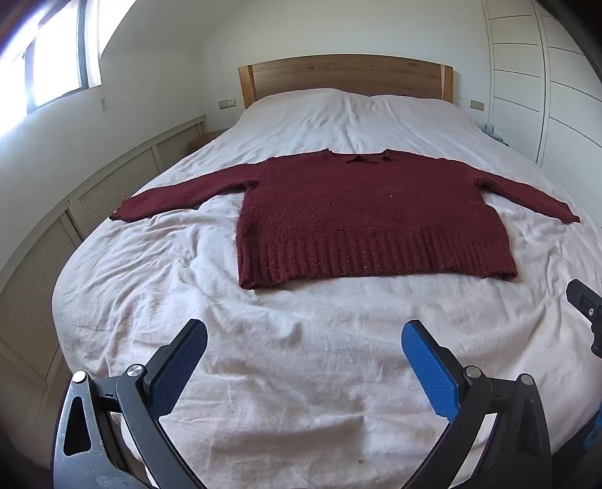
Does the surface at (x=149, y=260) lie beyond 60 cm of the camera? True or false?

false

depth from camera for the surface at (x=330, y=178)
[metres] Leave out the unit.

0.456

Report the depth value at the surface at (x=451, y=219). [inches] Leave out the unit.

11.9

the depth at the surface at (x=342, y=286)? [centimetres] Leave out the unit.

25.0

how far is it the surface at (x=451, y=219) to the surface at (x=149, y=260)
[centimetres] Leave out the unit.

49.2

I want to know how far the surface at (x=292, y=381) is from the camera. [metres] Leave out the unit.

0.174

